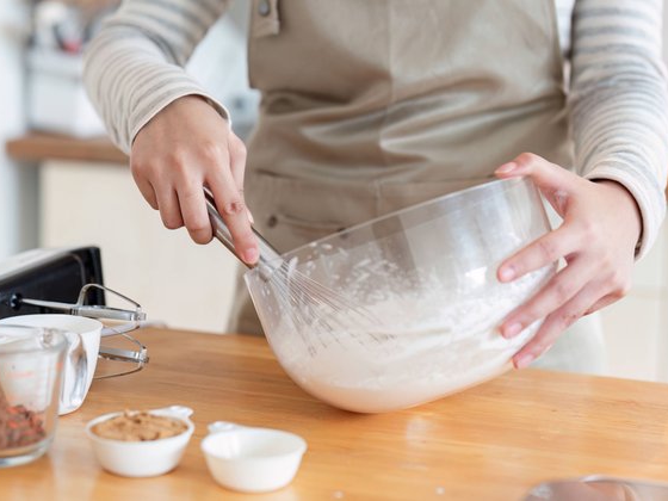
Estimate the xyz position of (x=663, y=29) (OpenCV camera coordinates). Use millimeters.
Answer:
(730, -490, 2463)

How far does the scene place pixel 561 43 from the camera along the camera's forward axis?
3.96 feet

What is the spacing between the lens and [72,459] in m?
0.77

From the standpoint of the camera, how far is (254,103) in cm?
261

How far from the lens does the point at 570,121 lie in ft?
4.01

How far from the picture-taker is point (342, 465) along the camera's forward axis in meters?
0.78

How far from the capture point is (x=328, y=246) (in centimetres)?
89

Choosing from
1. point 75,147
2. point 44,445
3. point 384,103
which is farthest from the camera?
point 75,147

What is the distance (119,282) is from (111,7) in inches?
23.6

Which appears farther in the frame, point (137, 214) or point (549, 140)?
point (137, 214)

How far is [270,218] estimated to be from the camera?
126 centimetres

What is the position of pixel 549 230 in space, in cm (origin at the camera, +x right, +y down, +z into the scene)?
(17, -2, 87)

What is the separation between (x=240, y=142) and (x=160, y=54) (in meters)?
0.31

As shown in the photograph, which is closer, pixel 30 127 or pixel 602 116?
pixel 602 116

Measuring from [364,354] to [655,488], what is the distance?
0.22 metres

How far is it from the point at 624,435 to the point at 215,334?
0.46 m

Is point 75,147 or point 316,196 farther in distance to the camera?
point 75,147

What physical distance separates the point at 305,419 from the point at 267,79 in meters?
0.50

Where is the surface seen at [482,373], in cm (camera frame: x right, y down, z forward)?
(12, 10, 87)

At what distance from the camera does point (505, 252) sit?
83 cm

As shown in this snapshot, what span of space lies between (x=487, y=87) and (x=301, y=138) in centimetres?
21

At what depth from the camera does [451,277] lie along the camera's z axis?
0.82 meters

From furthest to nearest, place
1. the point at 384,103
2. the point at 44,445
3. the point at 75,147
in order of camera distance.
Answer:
the point at 75,147 → the point at 384,103 → the point at 44,445
